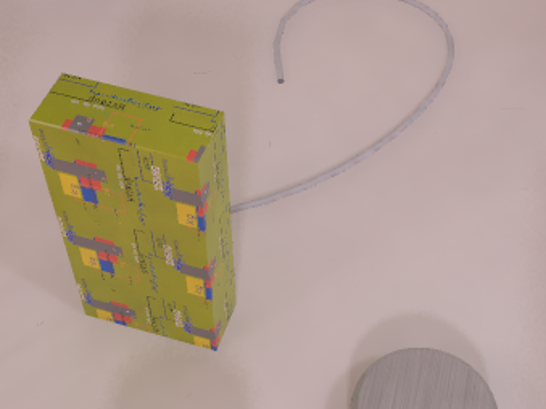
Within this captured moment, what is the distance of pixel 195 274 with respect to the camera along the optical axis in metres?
0.523

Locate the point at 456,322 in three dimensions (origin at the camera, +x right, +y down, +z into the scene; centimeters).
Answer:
(12.0, 7.7, 59.6)

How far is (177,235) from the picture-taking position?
499mm

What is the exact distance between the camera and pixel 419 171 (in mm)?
679

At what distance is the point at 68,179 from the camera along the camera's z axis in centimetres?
49.2

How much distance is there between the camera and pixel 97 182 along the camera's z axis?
48.5cm

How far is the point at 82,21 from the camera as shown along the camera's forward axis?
78.4cm

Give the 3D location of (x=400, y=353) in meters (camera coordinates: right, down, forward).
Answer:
(0.075, 0.088, 0.542)

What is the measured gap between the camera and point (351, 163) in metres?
0.678

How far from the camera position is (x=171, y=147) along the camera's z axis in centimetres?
45.2

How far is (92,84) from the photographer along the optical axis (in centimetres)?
47.9
